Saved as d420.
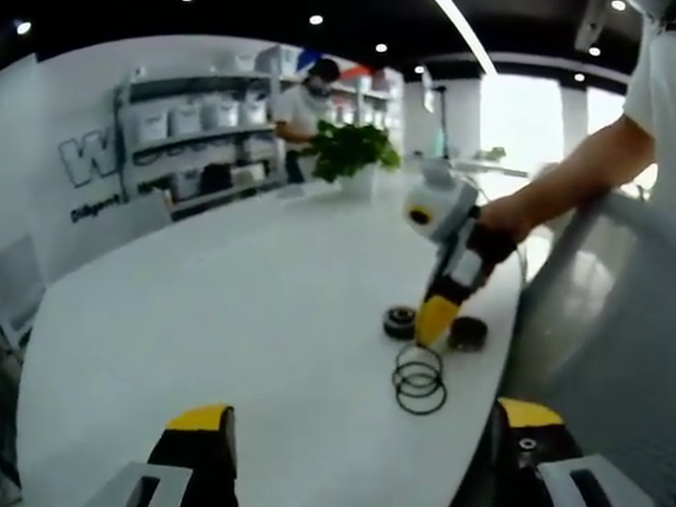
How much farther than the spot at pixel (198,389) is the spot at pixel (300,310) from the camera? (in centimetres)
Approximately 12.4 cm
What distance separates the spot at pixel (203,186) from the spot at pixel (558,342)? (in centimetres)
Approximately 256.7 cm
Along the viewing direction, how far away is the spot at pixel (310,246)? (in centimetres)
Approximately 57.2 cm
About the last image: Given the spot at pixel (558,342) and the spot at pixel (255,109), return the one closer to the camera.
The spot at pixel (558,342)
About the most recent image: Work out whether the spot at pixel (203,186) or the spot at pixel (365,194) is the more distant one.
The spot at pixel (203,186)
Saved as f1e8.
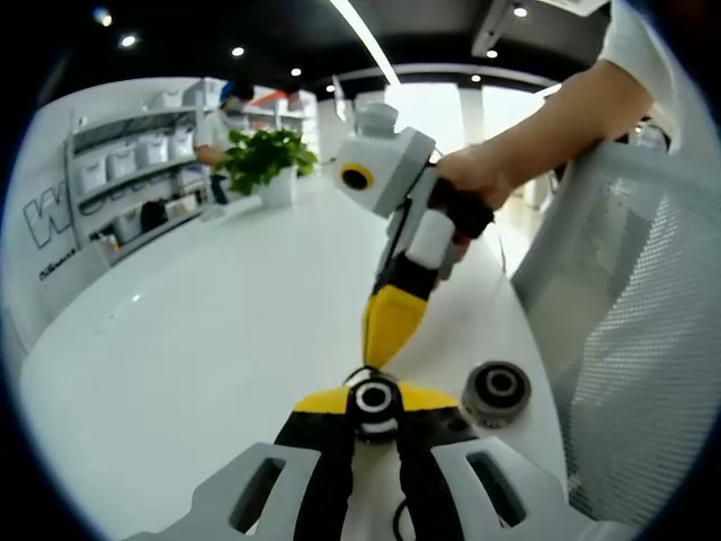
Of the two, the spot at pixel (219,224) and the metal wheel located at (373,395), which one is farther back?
The spot at pixel (219,224)
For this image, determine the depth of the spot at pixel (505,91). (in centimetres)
Approximately 314.3 cm
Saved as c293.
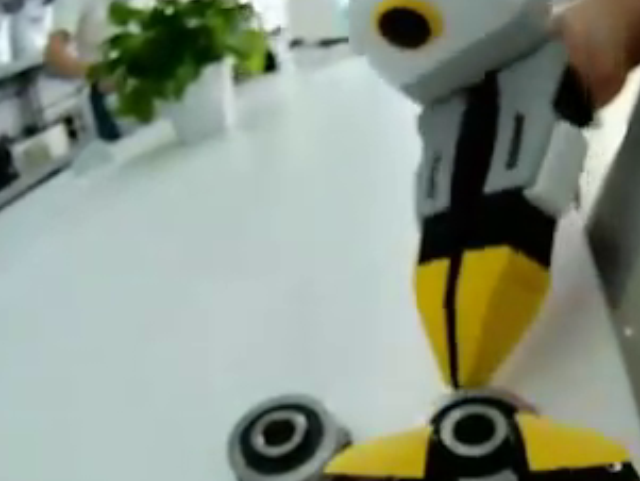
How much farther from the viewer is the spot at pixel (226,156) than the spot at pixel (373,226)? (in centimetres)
Approximately 33.0 cm
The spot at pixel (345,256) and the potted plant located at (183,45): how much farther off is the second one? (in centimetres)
Approximately 44.5 cm
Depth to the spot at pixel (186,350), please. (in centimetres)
Approximately 23.8 cm
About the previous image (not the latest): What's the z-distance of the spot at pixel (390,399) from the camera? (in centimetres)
Approximately 11.2 cm
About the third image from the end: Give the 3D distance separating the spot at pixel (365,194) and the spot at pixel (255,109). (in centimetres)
Approximately 185.8 cm
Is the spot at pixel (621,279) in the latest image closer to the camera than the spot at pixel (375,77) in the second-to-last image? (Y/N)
Y
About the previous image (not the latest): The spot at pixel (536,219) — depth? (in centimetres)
Approximately 272.3 cm
